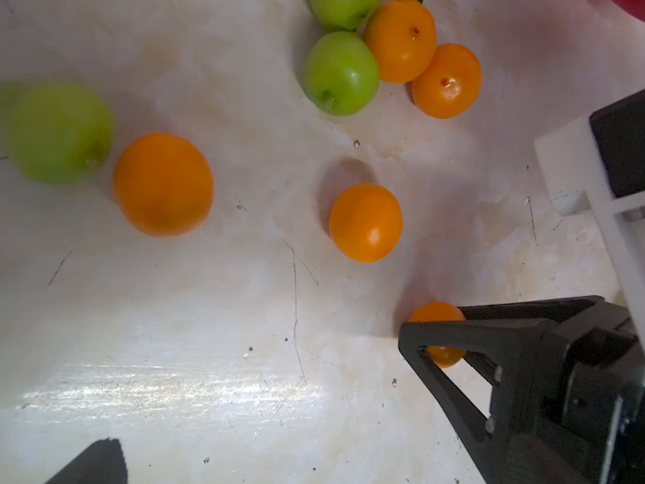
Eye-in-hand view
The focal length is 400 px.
Suppose the lens faces north horizontally: is the orange at pixel (163, 175) more to the west or east of the image centre?
West
A stop to keep the orange at pixel (163, 175) from being dragged toward the gripper should go on which side of the orange at pixel (163, 175), left or right, in the camera's view?
Right
